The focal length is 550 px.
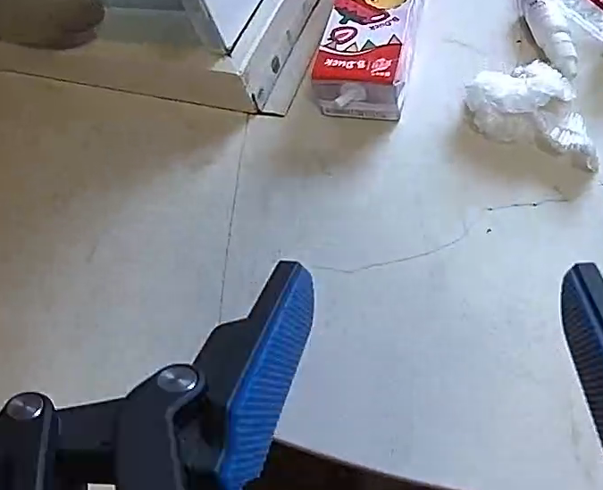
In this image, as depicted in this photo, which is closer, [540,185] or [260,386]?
[260,386]

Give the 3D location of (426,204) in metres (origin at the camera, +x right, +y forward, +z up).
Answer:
(0.071, 0.308, 0.023)

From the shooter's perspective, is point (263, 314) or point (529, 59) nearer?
point (263, 314)

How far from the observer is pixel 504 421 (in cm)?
25.5

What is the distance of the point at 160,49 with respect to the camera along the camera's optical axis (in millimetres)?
345

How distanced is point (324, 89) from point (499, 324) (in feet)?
0.552

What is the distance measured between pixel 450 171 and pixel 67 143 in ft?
0.955

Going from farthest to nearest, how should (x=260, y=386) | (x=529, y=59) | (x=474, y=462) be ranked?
(x=529, y=59), (x=474, y=462), (x=260, y=386)

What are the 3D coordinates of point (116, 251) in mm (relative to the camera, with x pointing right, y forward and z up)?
(-124, 354, -9)

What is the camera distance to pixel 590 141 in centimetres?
28.1

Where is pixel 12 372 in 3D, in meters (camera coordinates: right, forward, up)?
(-0.209, 0.346, -0.099)

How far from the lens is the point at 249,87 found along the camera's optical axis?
13.30 inches

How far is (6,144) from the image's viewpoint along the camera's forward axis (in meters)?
0.429

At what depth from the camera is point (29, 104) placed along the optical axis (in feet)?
1.432

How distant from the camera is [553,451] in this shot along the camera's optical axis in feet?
0.796

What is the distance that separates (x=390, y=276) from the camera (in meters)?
0.299

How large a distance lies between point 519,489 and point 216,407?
22.0 centimetres

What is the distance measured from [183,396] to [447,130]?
279 mm

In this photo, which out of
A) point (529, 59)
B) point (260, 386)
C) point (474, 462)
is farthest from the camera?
point (529, 59)

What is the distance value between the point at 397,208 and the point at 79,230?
0.221 metres

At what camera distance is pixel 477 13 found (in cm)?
34.9

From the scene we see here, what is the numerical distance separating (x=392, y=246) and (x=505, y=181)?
0.249 ft
